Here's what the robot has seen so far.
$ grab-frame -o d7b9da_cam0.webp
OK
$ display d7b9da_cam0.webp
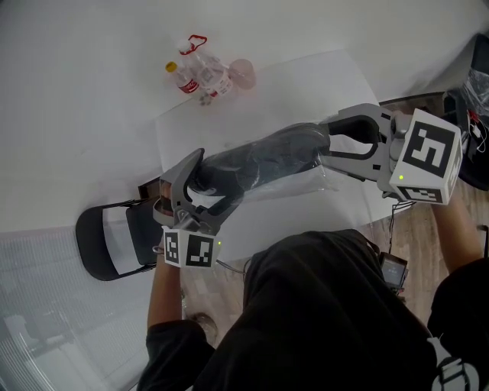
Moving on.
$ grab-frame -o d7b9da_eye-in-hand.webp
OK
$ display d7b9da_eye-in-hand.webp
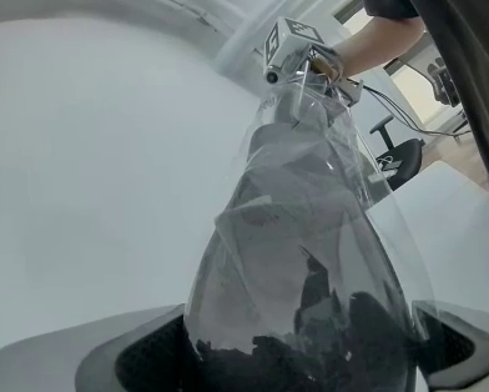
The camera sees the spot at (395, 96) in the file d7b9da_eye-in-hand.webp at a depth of 152 centimeters.
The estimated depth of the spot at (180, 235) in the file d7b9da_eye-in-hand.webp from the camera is 49 centimeters.
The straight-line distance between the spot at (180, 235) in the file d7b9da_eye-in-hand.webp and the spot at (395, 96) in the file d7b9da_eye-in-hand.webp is 238 centimeters.
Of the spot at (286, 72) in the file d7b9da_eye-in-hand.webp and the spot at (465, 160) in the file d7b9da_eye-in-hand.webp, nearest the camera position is the spot at (286, 72) in the file d7b9da_eye-in-hand.webp.
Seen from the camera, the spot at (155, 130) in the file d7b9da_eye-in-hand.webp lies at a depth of 69 centimeters.
